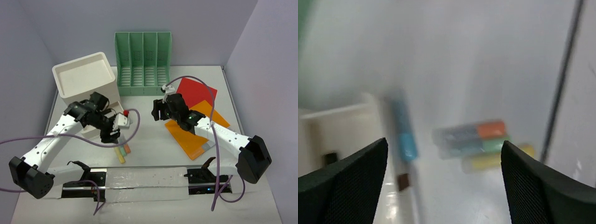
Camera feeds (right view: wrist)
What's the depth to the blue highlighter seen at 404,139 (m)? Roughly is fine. 0.38 m.
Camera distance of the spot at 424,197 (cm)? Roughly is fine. 39 cm.
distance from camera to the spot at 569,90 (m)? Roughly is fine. 0.39 m.
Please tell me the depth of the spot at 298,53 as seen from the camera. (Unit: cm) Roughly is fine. 40 cm.
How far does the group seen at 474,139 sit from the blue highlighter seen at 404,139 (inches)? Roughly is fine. 4 in.
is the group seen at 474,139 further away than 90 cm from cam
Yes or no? No.
